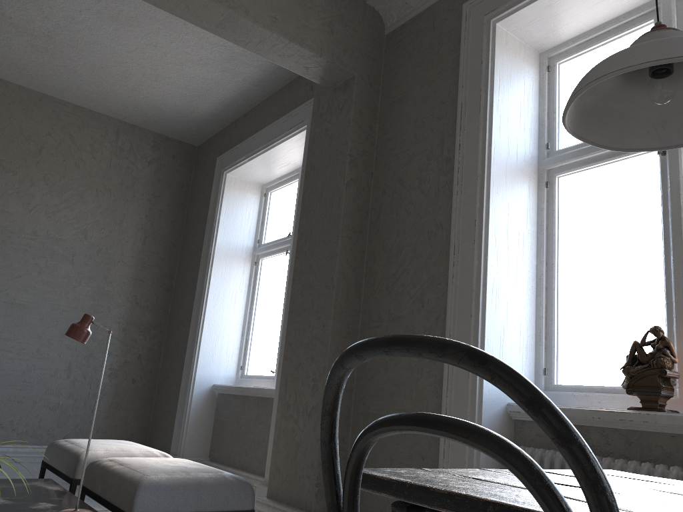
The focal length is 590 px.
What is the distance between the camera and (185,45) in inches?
172

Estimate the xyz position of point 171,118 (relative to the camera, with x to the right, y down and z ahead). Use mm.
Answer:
(-1842, -1299, 5573)

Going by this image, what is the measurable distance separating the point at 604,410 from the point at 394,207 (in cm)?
155

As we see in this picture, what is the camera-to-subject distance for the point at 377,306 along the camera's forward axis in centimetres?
324

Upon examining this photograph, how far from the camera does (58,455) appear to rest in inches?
141

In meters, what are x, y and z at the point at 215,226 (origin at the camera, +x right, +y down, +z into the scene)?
(-1.34, -0.26, 5.24)

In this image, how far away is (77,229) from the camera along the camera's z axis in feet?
17.4

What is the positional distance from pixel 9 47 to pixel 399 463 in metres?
4.32

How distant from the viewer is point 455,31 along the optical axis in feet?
10.6

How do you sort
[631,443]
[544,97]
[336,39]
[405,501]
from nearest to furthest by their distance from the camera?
[405,501]
[631,443]
[544,97]
[336,39]

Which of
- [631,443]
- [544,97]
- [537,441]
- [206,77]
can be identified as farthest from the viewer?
[206,77]

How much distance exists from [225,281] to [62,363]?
155 cm

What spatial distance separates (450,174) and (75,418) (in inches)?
159

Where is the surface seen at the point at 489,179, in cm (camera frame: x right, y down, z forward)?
(58, -36, 279)

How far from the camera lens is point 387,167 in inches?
136

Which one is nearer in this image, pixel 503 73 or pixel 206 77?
pixel 503 73

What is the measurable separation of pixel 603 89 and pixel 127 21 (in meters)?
3.85

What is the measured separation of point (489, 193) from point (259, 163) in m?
2.78

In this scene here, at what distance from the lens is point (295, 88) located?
4.64m

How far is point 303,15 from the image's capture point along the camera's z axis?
11.1 feet

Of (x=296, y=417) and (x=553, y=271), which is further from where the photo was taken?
(x=296, y=417)

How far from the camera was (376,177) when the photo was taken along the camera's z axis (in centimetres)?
352

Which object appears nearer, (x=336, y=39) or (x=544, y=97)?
(x=544, y=97)
